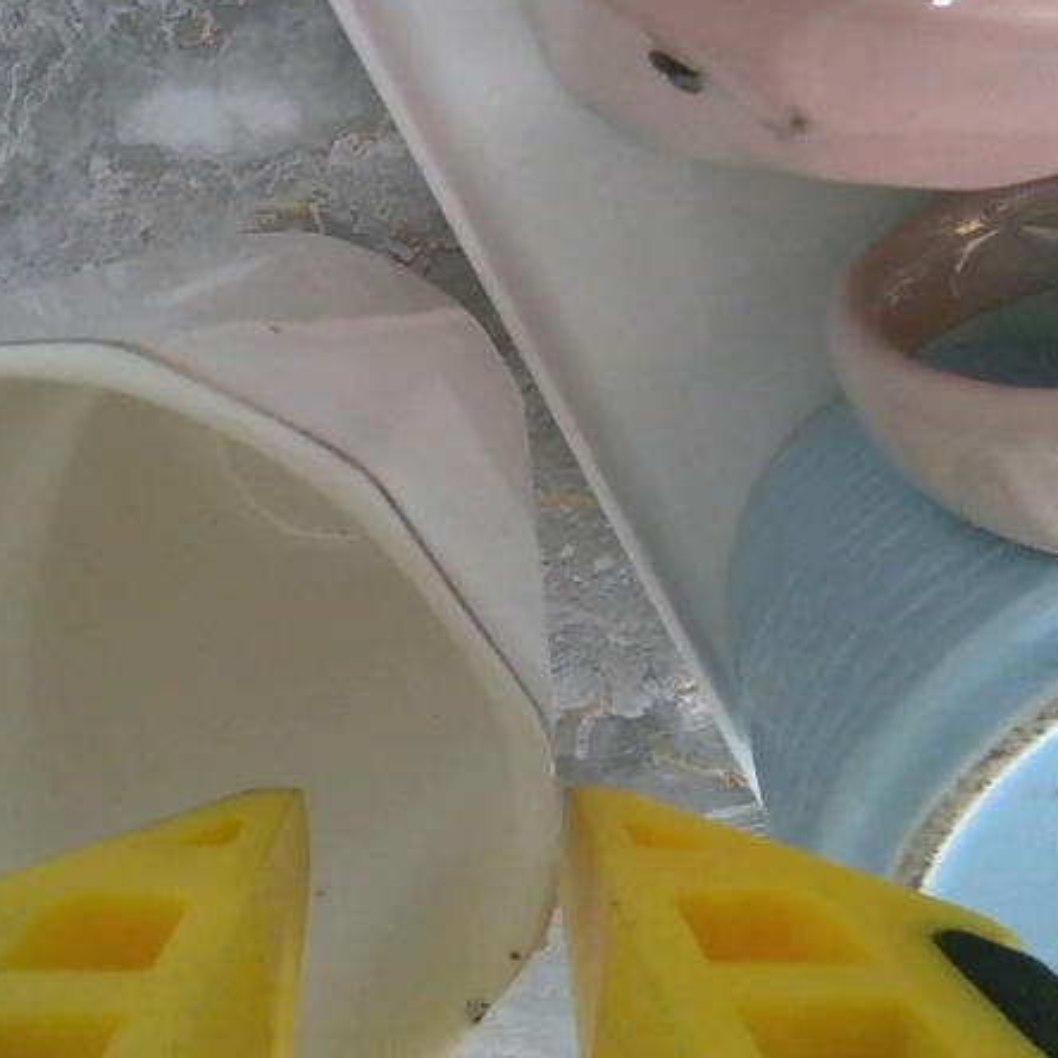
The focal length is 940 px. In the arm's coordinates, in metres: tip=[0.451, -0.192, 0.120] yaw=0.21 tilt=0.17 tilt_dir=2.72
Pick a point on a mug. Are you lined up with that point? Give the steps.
Mug: pixel (77, 632)
Going straight down, the gripper lands at: (499, 504)
Error right in the image ≈ -0.059 m
Error up in the image ≈ -0.003 m
Image right, in the arm's axes = (cos(yaw), sin(yaw)) = (cos(0.21), sin(0.21)) = (0.978, 0.208)
Image up, in the arm's axes = (-sin(yaw), cos(yaw)) = (-0.208, 0.978)
Move = error right × image right + error up × image up = -0.059 × (0.978, 0.208) + (-0.003) × (-0.208, 0.978) = (-0.057, -0.015) m
Target = tip + move = (0.451, -0.192) + (-0.057, -0.015) = (0.394, -0.207) m
Distance to move = √((-0.057)² + (-0.015)²) = 0.059 m
Lined up (within 0.02 m)? 0.059 ≥ 0.02, so no
